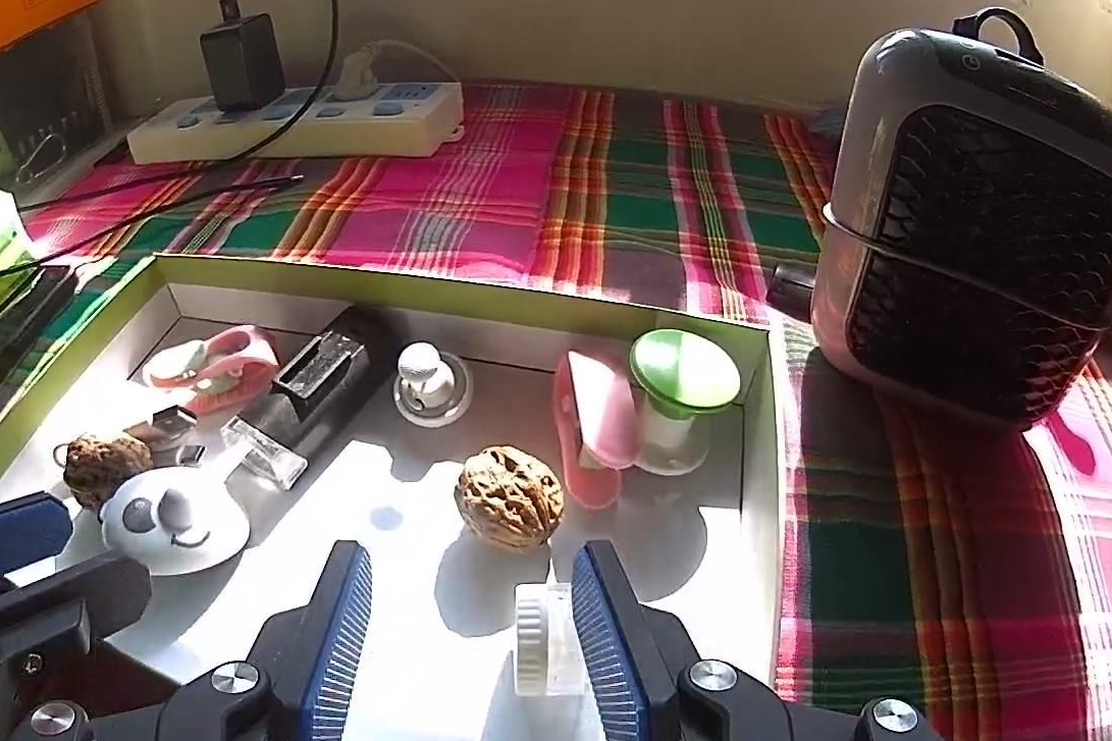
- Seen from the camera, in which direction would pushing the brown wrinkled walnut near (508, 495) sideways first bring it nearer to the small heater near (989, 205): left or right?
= right
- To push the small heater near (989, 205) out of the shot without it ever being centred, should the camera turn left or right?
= left
